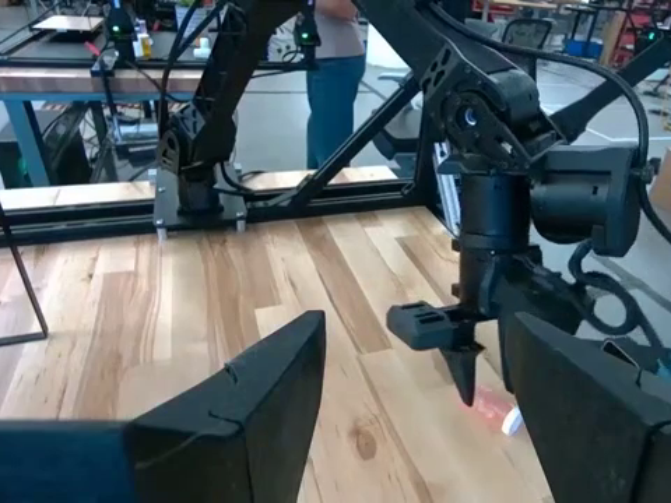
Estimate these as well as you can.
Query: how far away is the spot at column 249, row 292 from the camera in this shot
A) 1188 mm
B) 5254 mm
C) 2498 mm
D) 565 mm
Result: D)
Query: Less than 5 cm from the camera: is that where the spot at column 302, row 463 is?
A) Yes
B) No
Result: B)
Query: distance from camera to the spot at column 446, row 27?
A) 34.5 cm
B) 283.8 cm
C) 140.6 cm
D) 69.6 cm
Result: A)
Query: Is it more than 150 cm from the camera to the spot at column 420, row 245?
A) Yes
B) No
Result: B)
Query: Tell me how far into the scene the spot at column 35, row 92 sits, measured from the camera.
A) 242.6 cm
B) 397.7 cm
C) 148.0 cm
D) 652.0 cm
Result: C)
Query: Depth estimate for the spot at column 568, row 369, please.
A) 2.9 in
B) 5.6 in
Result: A)
